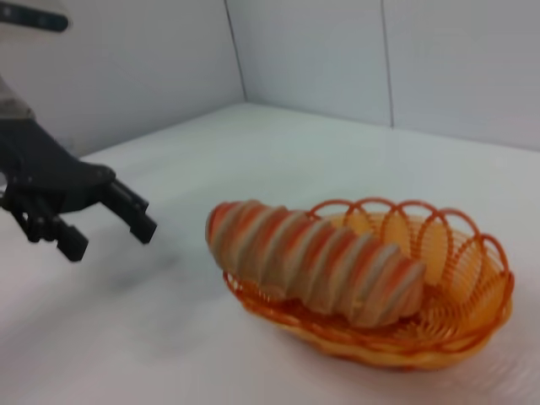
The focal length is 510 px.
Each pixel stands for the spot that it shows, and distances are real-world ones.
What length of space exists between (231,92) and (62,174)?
2.179 ft

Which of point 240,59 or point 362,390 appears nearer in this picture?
point 362,390

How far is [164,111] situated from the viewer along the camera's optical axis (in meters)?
0.976

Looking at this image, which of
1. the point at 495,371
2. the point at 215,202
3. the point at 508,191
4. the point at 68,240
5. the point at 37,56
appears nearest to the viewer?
the point at 495,371

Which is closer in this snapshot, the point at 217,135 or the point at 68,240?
the point at 68,240

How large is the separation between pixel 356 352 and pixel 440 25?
1.361 ft

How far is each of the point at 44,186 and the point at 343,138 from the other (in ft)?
1.385

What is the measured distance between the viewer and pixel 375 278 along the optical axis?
302mm

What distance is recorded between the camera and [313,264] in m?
0.316

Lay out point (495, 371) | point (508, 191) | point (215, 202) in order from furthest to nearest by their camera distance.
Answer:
point (215, 202) > point (508, 191) > point (495, 371)

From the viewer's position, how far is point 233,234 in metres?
0.345

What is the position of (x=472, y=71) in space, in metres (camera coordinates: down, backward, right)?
(-0.144, -0.559, 0.214)

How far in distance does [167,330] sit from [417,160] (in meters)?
0.346

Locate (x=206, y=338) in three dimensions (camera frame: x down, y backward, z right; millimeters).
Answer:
(98, -370, -50)

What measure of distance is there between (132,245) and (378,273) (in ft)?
1.043

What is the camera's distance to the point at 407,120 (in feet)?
2.204

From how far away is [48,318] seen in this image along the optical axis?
0.442 metres

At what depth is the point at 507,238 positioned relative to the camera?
0.407m

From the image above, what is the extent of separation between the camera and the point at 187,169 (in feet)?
2.395

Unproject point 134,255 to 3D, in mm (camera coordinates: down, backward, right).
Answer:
(52, -517, -142)

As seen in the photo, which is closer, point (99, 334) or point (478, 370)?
point (478, 370)

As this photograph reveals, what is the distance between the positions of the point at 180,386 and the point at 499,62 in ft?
1.436

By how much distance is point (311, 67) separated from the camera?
2.607 feet
